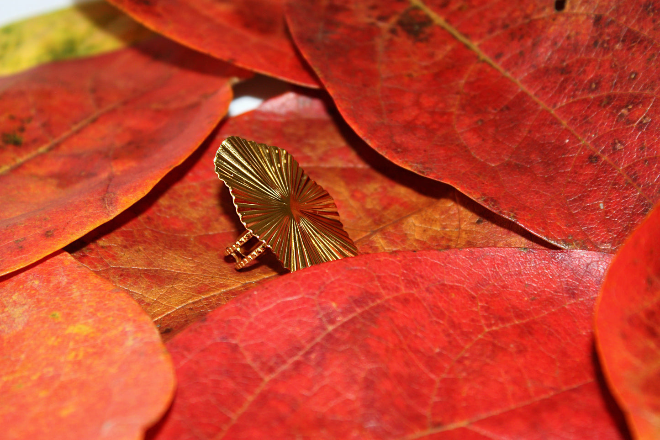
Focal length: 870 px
In this image, the depth of point x=453, y=91 is roughly 13.9cm.
The distance from the camera to the gold ring is 13.6cm.
A straight line from the orange leaf at x=210, y=221 to point x=344, y=23 would be 4.3cm long.
The segment joining point x=453, y=91 and the gold ring at x=280, y=207 has a length of 3.3cm.
Looking through the camera, the orange leaf at x=210, y=221 is about 13.8cm away.
As for point x=392, y=297 and point x=344, y=23, the farther away is point x=344, y=23.
A string stretched from point x=392, y=297 to point x=609, y=6 would measure 5.8cm.
